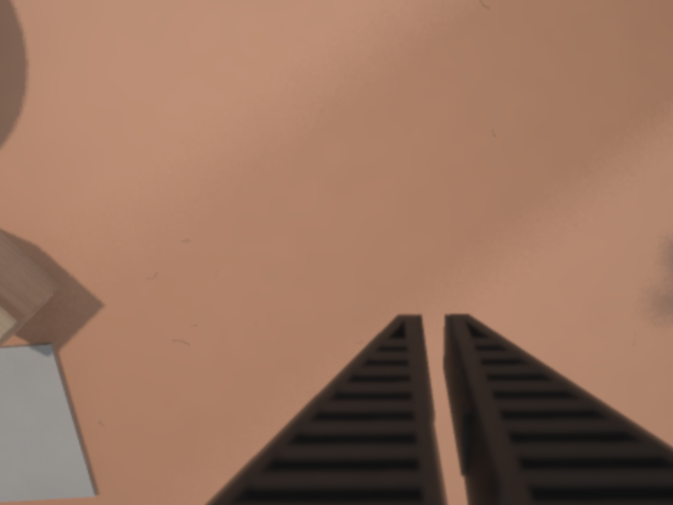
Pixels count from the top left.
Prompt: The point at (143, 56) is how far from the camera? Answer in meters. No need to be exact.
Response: It's 0.27 meters away.

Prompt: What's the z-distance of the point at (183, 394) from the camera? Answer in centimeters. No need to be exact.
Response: 32 centimeters or so.

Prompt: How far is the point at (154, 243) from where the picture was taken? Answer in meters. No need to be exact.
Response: I'd estimate 0.30 meters.

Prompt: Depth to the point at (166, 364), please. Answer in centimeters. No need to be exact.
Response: It's 32 centimeters away.

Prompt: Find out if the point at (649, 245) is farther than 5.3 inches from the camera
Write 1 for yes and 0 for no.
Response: 1

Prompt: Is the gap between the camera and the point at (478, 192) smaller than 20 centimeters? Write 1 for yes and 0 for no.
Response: 0

